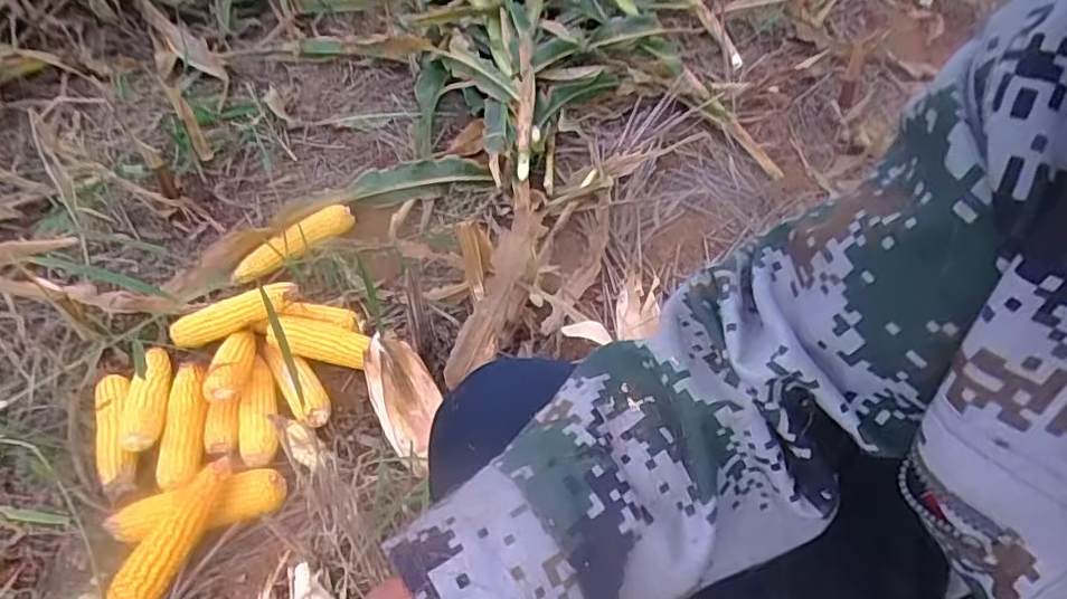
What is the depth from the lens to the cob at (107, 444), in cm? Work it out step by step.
Edge pixels: (115, 373), (116, 496)
Real span across the line of sight ≈ 17.3 cm
Apparent span = √((116 − 115)² + (496 − 373)²) = 123 px
Focal length ≈ 660 px
Distance from the camera = focal length × real span ÷ apparent span = 660 × 17.3 ÷ 123 = 92.8 cm
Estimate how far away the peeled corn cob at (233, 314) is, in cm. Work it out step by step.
Edge pixels: (171, 340), (297, 287)
Real span across the line of sight ≈ 21.4 cm
Apparent span = √((297 − 171)² + (340 − 287)²) = 137 px
Distance from the camera = focal length × real span ÷ apparent span = 660 × 21.4 ÷ 137 = 103.1 cm
